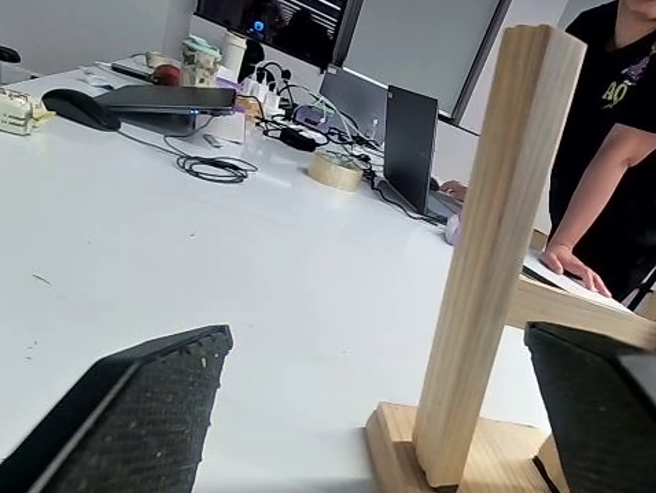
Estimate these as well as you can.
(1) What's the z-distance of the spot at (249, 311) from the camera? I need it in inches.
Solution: 13.8
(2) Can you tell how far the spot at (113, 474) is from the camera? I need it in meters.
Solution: 0.055
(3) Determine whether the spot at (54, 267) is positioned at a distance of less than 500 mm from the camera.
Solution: Yes.
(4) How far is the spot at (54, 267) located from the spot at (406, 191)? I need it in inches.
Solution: 31.9
